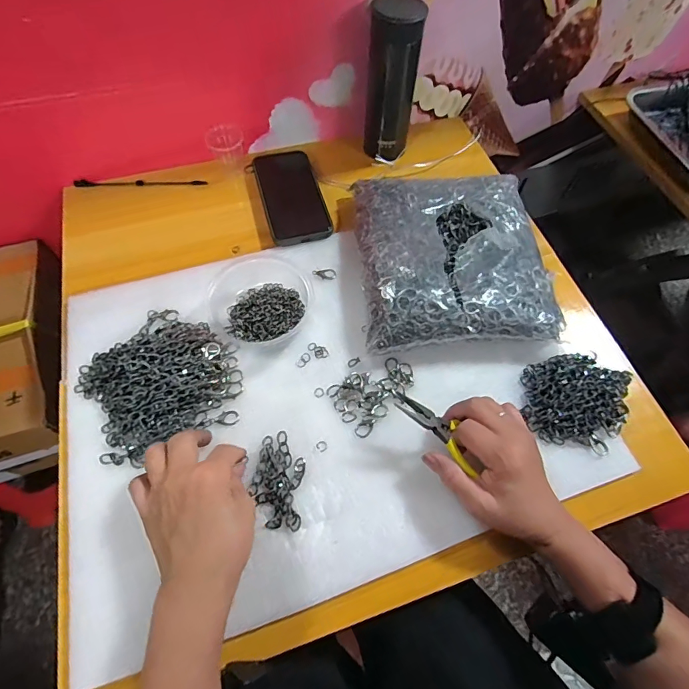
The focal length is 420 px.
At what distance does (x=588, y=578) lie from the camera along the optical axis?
347 millimetres

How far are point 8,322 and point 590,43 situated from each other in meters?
0.983

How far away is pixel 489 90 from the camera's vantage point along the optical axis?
0.659m

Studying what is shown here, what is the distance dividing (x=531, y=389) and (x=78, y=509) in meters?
0.464

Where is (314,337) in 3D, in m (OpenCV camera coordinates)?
(-0.033, -0.009, 0.486)

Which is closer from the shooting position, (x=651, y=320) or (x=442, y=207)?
(x=442, y=207)

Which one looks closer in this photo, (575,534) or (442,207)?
(575,534)

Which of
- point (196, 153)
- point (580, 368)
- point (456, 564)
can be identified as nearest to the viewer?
point (456, 564)

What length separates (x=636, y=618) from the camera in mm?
333

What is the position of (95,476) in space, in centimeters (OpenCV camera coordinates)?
(-23.5, 12.5, 41.2)

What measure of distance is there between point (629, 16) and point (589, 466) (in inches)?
26.71

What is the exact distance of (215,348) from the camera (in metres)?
0.469

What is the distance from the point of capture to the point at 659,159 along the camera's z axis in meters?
0.613

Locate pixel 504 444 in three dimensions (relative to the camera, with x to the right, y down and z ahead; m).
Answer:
(0.140, 0.086, 0.366)

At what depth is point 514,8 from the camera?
560 millimetres

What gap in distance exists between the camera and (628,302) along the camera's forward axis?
3.362 ft

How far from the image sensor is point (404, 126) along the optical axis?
1.986ft

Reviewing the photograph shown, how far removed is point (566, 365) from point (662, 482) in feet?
0.544

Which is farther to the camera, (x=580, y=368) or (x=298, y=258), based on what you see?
(x=298, y=258)

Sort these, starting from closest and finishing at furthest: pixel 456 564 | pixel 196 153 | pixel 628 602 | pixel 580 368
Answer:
pixel 628 602, pixel 456 564, pixel 580 368, pixel 196 153

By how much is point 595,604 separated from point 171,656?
0.324 meters

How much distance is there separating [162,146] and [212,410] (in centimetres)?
46.5

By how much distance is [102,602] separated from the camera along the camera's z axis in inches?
14.69
